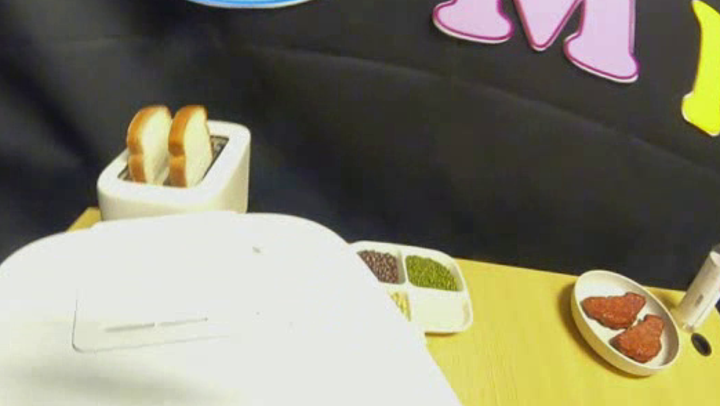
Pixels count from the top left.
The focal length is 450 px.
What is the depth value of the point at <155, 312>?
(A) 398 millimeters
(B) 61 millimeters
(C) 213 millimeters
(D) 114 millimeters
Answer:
(C)
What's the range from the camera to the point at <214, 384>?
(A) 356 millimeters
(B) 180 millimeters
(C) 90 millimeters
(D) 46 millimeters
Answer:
(B)
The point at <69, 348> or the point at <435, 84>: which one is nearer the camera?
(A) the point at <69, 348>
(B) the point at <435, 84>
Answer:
(A)
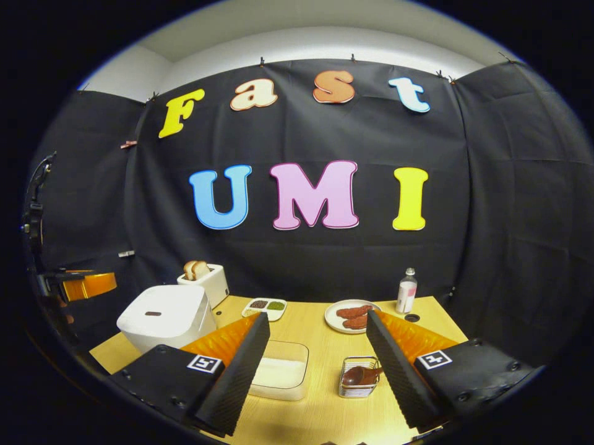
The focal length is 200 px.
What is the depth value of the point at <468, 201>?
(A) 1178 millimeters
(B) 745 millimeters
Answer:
(B)
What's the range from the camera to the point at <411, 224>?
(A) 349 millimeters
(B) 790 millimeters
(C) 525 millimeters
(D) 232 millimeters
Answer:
(B)
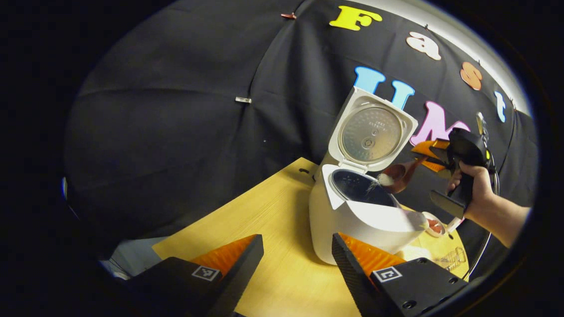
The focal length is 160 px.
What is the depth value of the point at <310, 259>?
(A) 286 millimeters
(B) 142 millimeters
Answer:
(A)
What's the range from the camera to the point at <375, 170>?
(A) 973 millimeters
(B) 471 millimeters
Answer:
(B)
